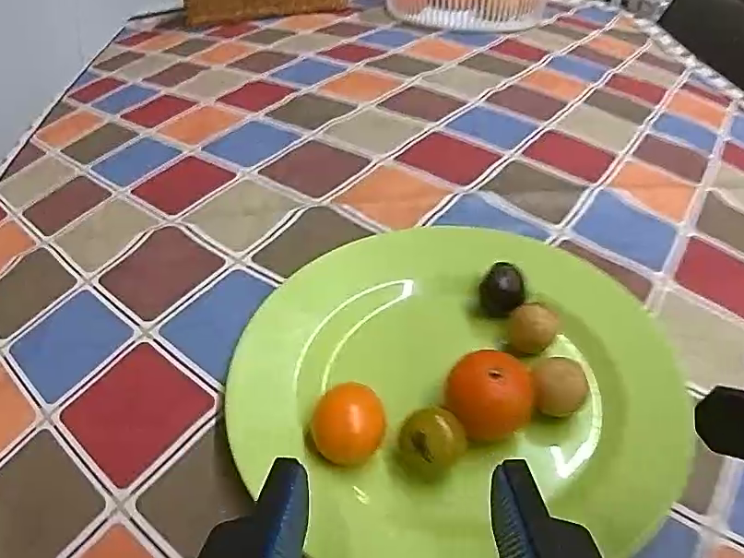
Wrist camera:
If the camera pans steadily, which direction, left or right, keeps the large orange near (490, 388) in view the longest?
1: left
2: right
2

Where should a robot be, right or left of the large orange near (490, 388), to pull it away from the side edge of the picture it's nearest?
1: left
2: right
1

